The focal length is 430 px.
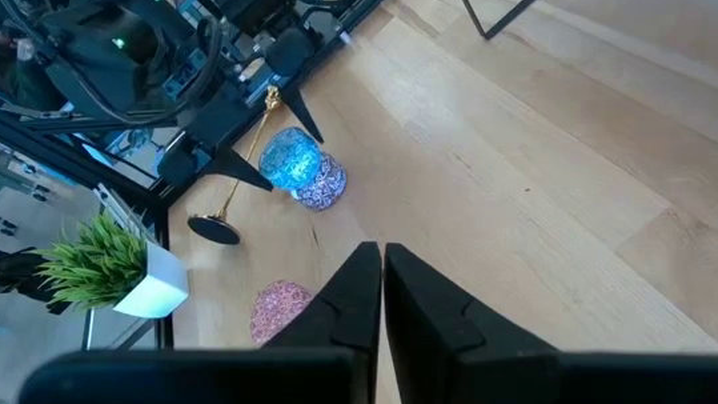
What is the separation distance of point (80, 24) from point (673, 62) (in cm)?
42.9

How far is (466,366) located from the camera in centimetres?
5.8

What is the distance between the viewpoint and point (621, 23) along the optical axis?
1.206 ft

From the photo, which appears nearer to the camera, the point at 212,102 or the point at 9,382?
the point at 212,102

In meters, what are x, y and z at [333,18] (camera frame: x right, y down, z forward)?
(-0.038, -0.274, 0.635)

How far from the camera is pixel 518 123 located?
381mm

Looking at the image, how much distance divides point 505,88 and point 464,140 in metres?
0.063

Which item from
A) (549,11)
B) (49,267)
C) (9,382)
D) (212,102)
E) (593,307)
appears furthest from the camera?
(9,382)

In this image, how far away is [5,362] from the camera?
2940 millimetres

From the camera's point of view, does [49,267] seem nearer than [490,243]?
No

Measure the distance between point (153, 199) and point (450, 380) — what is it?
2.375 feet

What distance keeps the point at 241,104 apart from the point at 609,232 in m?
0.288

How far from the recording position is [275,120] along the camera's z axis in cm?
63.7

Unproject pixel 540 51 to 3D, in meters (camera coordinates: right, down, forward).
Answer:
(0.170, -0.141, 0.406)

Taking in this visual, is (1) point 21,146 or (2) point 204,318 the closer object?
(2) point 204,318

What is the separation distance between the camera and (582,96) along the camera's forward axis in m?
0.356

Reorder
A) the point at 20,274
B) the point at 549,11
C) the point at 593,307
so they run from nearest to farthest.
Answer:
the point at 593,307 → the point at 549,11 → the point at 20,274

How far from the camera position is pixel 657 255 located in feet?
0.896

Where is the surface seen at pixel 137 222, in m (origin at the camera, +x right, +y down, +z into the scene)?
(-0.332, 0.030, 0.638)

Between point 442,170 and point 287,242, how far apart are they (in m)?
0.194

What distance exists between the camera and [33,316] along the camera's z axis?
3.047 metres

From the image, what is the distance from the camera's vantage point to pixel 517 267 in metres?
0.320
